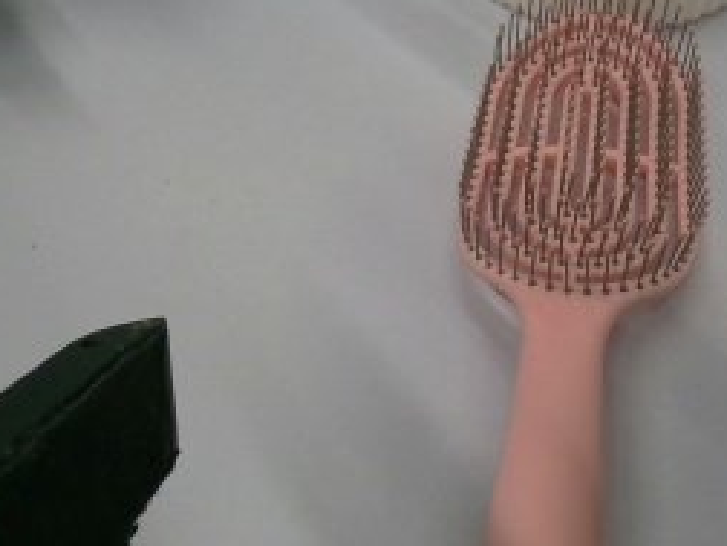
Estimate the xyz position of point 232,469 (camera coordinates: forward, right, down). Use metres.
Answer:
(0.174, -0.036, 0.054)

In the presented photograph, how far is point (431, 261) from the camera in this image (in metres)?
0.198

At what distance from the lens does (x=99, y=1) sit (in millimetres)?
324

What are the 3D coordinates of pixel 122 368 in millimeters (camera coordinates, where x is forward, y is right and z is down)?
(78, -29, 12)

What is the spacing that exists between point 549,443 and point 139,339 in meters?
0.092

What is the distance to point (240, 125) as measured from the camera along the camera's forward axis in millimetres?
251

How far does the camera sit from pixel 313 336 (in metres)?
0.192

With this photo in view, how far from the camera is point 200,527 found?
0.167m

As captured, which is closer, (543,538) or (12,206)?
(543,538)

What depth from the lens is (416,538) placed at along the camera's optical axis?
0.502 ft

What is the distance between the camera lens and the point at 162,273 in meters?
0.218

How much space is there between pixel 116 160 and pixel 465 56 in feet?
0.470

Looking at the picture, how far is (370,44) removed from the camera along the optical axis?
0.862ft

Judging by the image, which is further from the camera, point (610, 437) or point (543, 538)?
point (610, 437)

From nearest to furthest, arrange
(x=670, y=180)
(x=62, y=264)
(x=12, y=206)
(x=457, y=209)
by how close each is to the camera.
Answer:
(x=670, y=180) → (x=457, y=209) → (x=62, y=264) → (x=12, y=206)

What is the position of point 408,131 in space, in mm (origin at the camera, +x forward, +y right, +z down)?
(231, 17, -52)

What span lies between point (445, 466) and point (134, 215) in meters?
0.147

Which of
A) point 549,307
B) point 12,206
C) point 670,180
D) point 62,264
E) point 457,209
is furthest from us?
point 12,206

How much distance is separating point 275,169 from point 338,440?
4.23 inches

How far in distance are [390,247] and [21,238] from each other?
0.461 feet

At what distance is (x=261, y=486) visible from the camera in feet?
0.554

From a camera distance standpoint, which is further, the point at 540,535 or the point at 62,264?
the point at 62,264

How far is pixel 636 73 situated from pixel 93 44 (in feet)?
0.789
